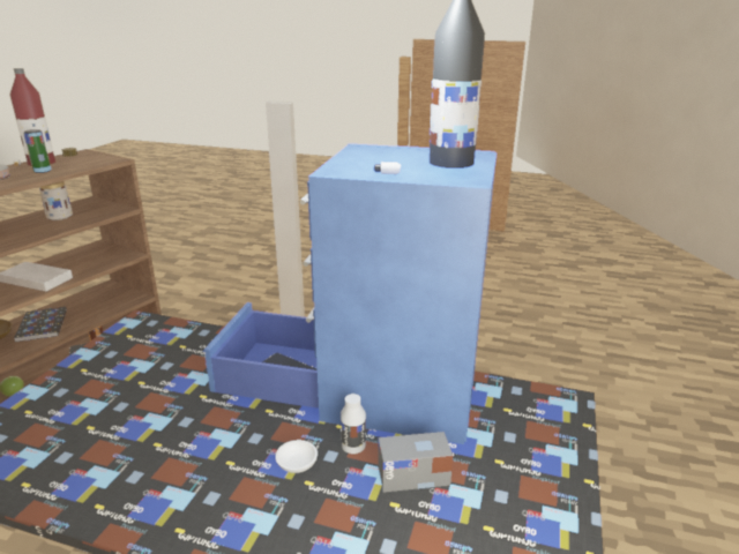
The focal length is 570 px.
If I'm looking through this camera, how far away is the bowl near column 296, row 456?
~1.154 metres
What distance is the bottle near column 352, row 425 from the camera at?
~1.137 metres
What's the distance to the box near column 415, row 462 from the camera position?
~1.053 metres
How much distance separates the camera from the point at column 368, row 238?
~1.044 metres
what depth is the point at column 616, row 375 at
~2.447 metres
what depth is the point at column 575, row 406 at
~1.306 metres
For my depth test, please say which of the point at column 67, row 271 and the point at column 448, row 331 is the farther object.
the point at column 67, row 271
